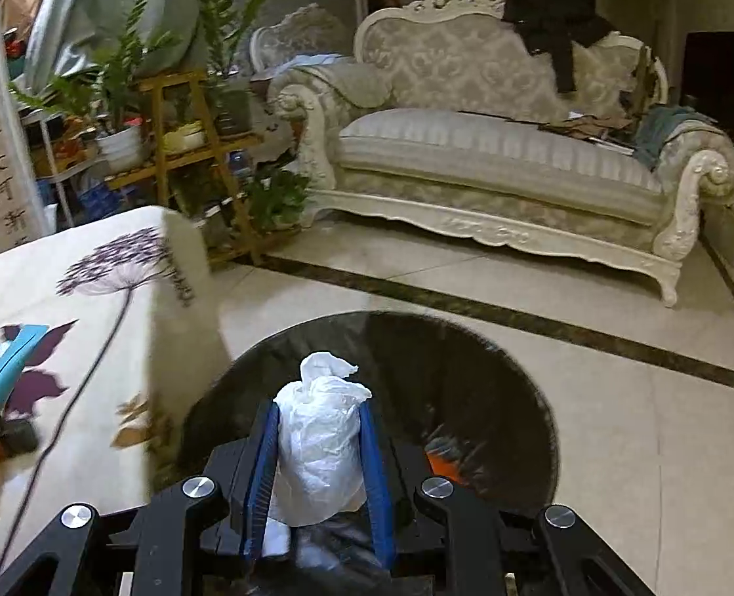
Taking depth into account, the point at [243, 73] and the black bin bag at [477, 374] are three hundred three centimetres apart.
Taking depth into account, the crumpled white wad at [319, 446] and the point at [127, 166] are one hundred thirty centimetres apart.
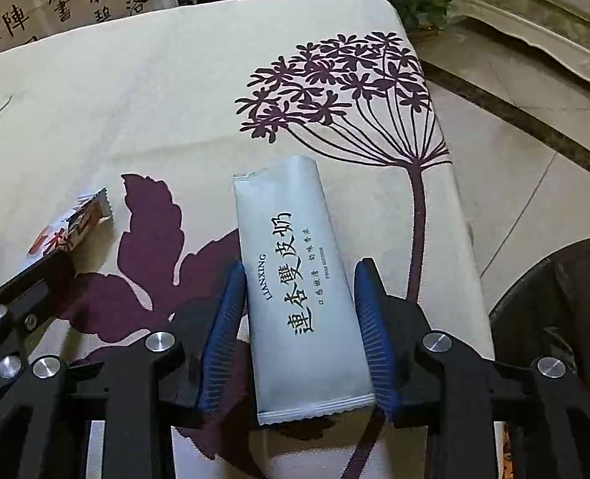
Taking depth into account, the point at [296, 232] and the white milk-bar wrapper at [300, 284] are two centimetres apart.
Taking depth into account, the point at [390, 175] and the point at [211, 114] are ten centimetres apart.
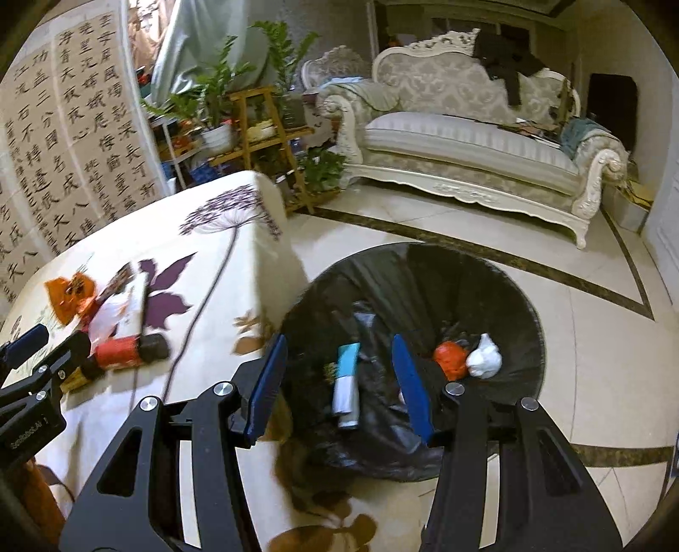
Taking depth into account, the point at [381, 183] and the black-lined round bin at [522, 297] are one hundred fifty-seven centimetres apart.
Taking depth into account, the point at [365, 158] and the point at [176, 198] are one hundred thirty centimetres apart.
